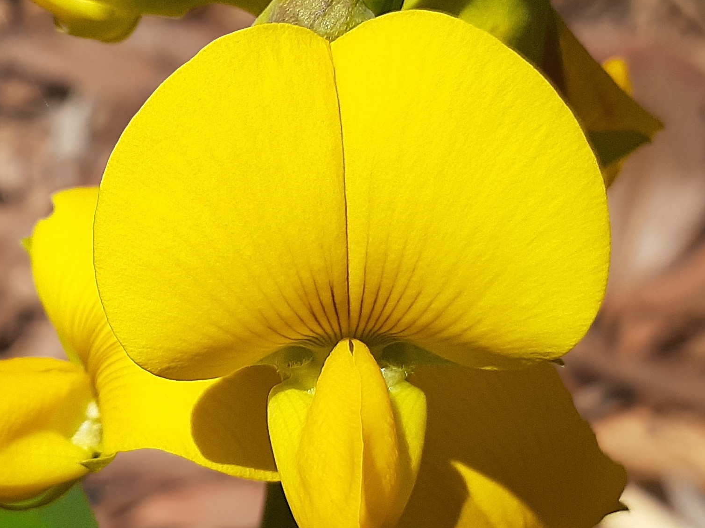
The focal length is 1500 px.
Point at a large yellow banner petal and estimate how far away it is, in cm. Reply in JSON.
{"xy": [228, 209], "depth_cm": 7.2}
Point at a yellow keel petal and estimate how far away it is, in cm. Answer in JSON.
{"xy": [345, 456], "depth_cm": 7.3}
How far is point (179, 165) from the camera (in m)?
0.072
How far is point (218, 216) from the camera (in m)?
0.073
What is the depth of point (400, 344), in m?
0.081
